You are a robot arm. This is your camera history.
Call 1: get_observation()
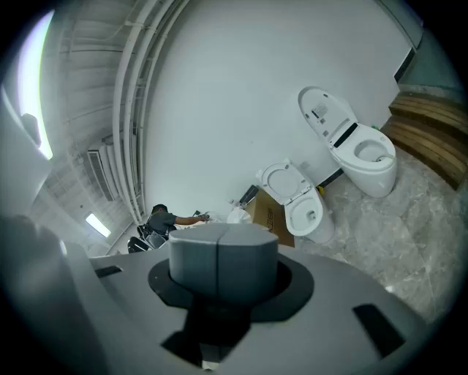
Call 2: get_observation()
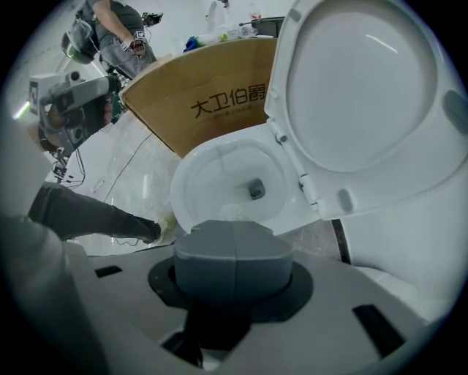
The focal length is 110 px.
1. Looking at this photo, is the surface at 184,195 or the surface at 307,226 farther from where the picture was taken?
The surface at 307,226
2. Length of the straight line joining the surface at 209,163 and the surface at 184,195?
About 0.160 m
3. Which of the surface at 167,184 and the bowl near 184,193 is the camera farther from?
The surface at 167,184
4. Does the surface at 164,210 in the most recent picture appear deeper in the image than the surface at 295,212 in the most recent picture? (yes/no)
Yes
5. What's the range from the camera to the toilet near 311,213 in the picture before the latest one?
About 0.981 m
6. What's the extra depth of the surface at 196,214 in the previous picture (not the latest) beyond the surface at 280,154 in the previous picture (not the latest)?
About 1.033 m
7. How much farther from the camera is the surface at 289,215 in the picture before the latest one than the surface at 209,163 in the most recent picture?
0.548 m
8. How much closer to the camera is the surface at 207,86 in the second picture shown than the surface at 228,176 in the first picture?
1.125 m
